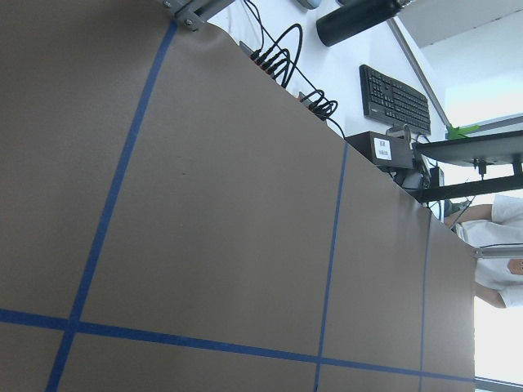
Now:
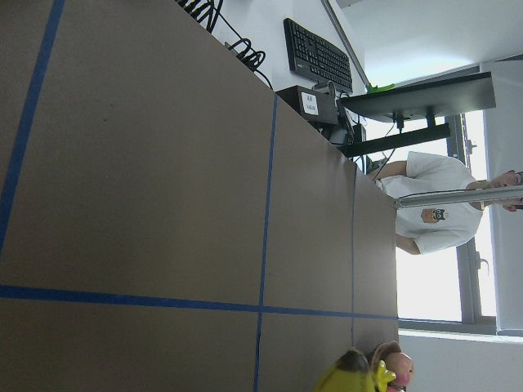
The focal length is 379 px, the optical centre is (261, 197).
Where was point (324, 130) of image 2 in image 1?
[398, 173]
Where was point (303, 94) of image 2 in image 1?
[376, 139]
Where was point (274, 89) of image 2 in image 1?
[346, 134]
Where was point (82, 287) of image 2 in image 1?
[152, 327]
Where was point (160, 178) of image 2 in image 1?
[229, 226]
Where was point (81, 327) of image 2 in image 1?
[148, 364]
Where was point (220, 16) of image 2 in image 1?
[296, 69]
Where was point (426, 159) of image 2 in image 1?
[515, 204]
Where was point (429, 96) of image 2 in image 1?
[516, 145]
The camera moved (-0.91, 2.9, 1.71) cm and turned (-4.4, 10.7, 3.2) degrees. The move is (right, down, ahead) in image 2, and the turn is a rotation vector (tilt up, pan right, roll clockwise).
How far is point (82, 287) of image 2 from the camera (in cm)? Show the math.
Match in image 1: (152, 327)
Lens distortion: small
Corrected for the turn = (152, 327) rotated by (4.4, -10.7, -3.2) degrees = (81, 311)
Shift in y = 311 − 287 = 24 px
Pixels from centre = 311 − 197 = 114 px
Depth = (focal length × move down − pixels from centre × move ahead) ÷ shift = (379 × 2.9 − 114 × 1.71) ÷ 24 = (1099.1 − 194.94) ÷ 24 = 904.16 ÷ 24 = 37.7 cm
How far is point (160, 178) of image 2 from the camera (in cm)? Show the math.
Match in image 1: (229, 226)
Lens distortion: small
Corrected for the turn = (229, 226) rotated by (4.4, -10.7, -3.2) degrees = (157, 201)
Shift in y = 201 − 178 = 23 px
Pixels from centre = 201 − 197 = 4 px
Depth = (focal length × move down − pixels from centre × move ahead) ÷ shift = (379 × 2.9 − 4 × 1.71) ÷ 23 = (1099.1 − 6.84) ÷ 23 = 1092.26 ÷ 23 = 47.5 cm
